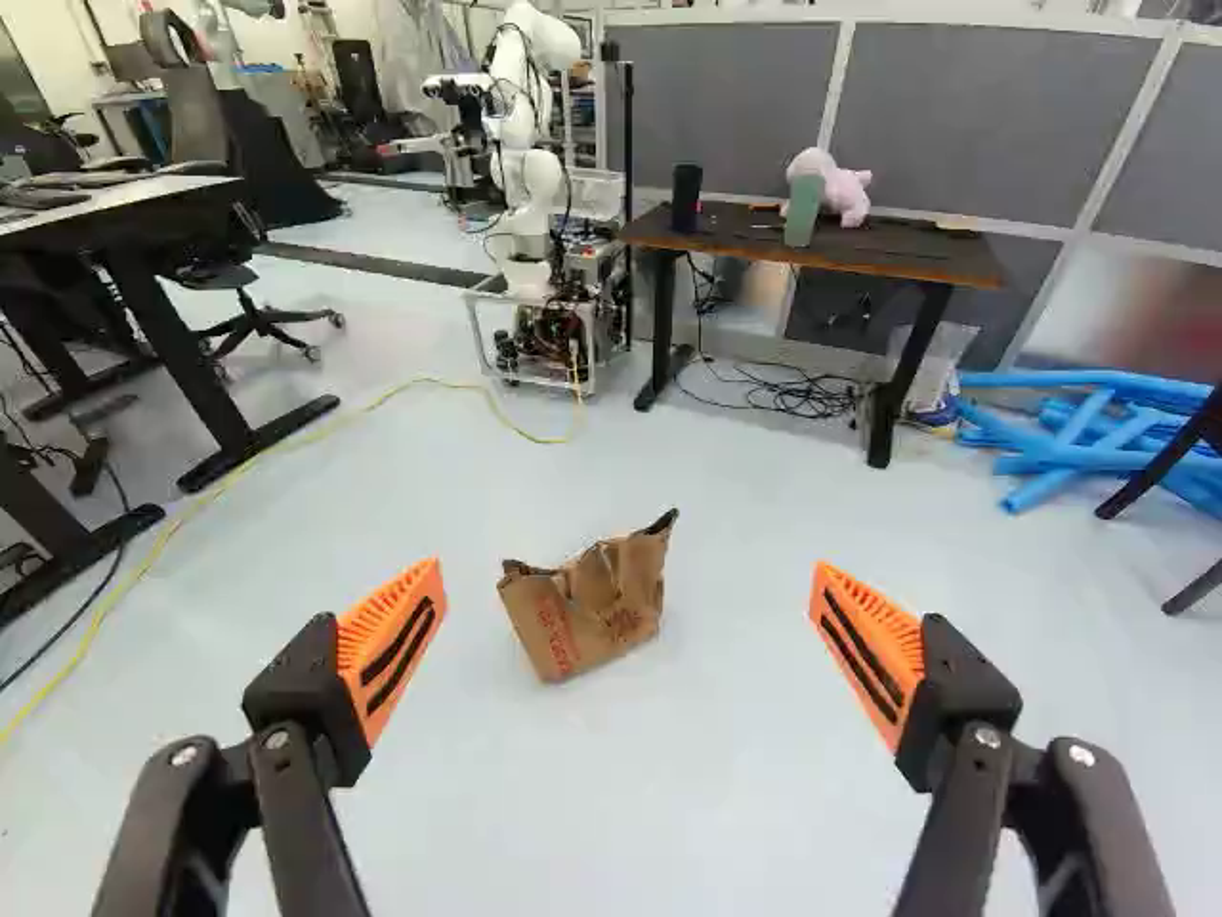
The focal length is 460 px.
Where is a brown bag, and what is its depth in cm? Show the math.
Location: (579, 616)
Edges: (513, 626), (661, 581)
Size in pixels = √((661 − 513)² + (626 − 581)²) = 155 px
Actual size ≈ 31.8 cm
Distance from the camera = focal length × actual size / size in pixels = 460 × 31.8 / 155 = 94.4 cm
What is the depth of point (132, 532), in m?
1.263
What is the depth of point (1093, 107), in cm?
125.9
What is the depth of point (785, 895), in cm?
72.1
